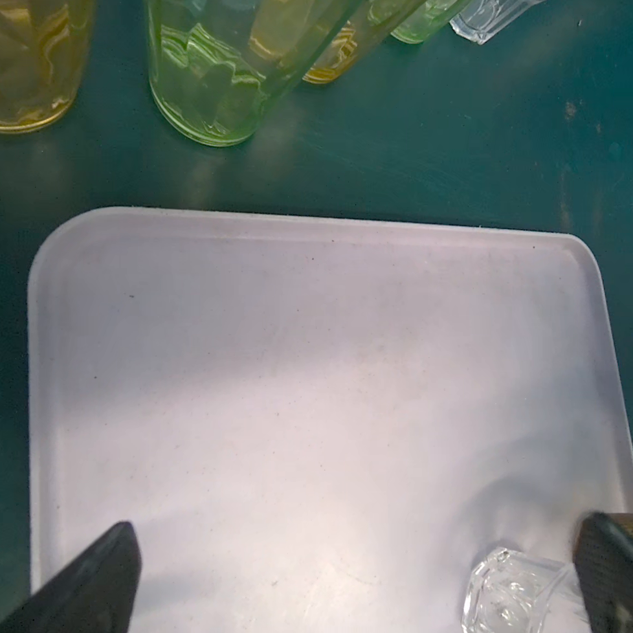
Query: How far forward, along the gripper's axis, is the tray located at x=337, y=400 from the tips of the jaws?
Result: 12.3cm from the fingertips.
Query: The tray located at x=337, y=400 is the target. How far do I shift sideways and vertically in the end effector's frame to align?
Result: You'd move 0.8cm to the left and 6.9cm down.
